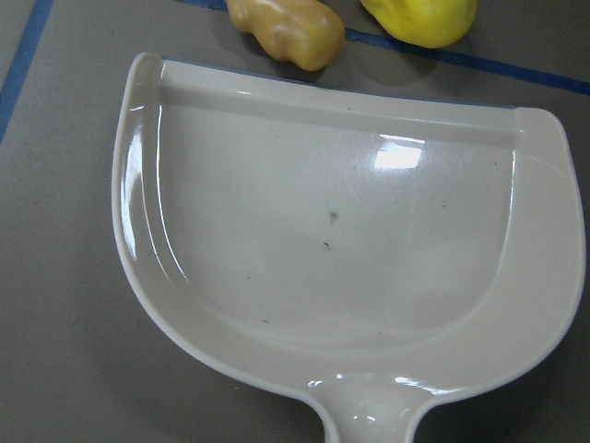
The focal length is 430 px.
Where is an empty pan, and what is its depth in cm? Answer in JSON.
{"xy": [340, 249], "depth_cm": 23.2}
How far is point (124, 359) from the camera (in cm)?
20.6
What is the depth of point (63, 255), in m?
0.21
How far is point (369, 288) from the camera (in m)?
0.23
